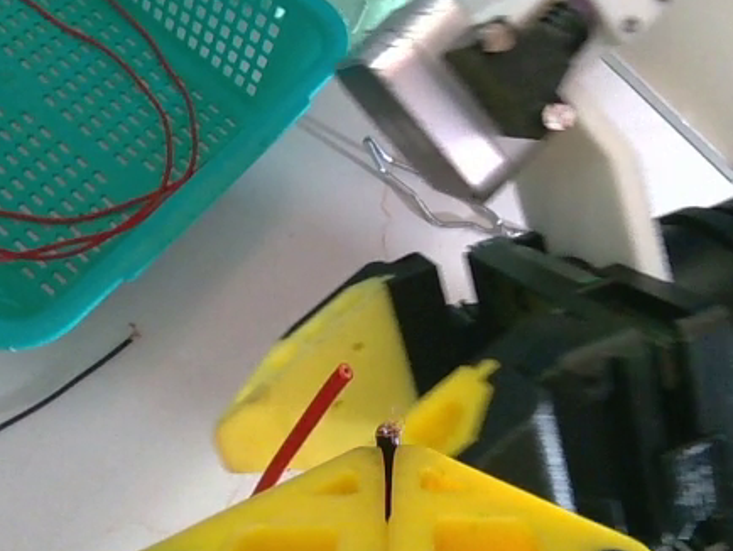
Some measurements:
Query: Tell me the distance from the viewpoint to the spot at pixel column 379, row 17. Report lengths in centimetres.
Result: 47.4
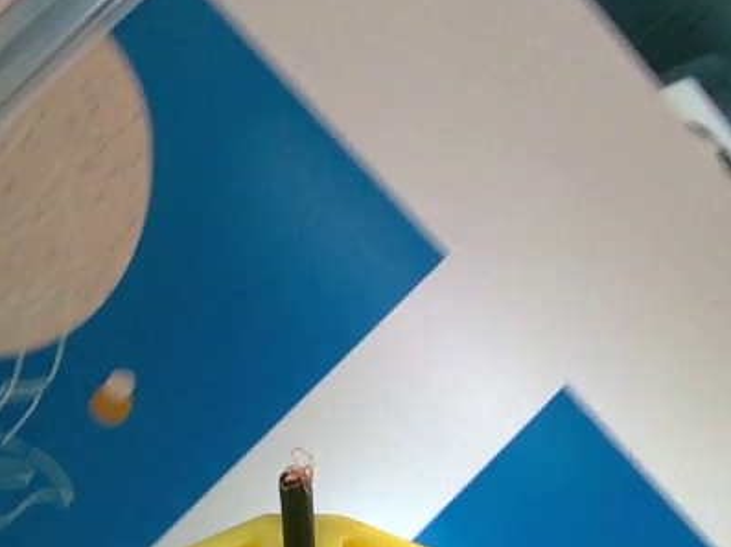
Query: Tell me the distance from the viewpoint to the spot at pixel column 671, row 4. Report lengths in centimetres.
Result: 224.0
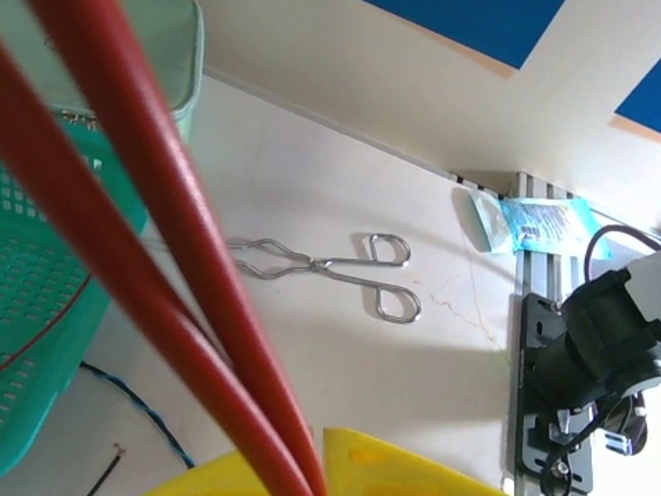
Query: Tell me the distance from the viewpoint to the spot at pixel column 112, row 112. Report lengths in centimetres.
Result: 4.0
